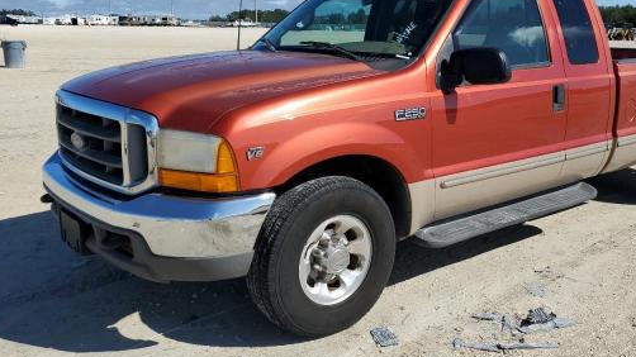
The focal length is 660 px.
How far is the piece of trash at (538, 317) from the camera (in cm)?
391.9
